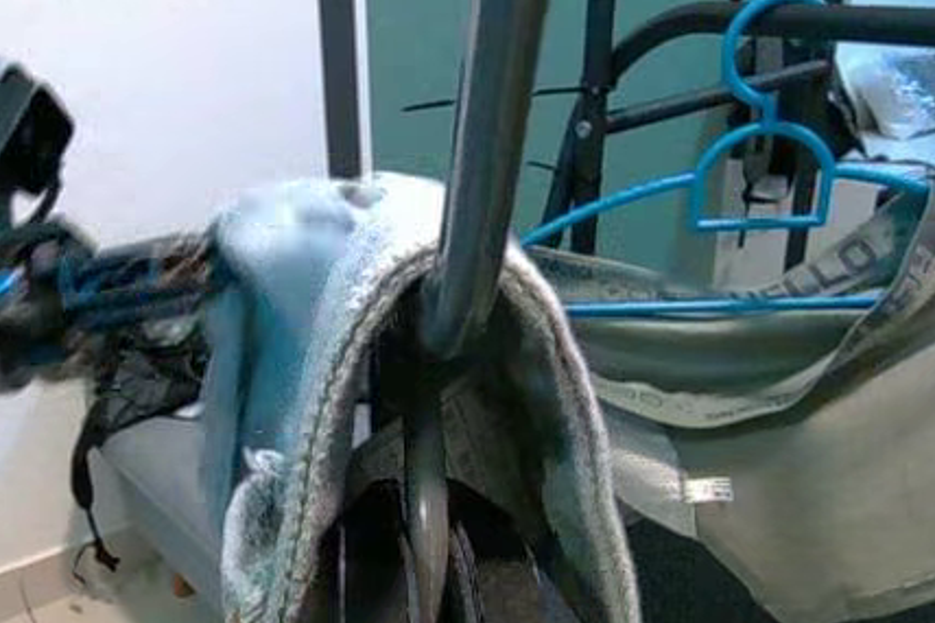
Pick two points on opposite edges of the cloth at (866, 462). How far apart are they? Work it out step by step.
Real size ≈ 22.1 cm
Edge pixels: (796, 269), (918, 603)
Size in pixels = sqrt((918 - 796)^2 + (603 - 269)^2) = 356 px
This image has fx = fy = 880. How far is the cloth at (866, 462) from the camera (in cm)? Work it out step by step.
Distance from the camera = focal length * real size / size in pixels = 880 * 22.1 / 356 = 54.6 cm
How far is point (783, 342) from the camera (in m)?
0.525
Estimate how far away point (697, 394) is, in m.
0.554
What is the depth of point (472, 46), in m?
0.067
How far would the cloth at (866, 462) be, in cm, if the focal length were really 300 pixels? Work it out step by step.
Distance from the camera = focal length * real size / size in pixels = 300 * 22.1 / 356 = 18.6 cm
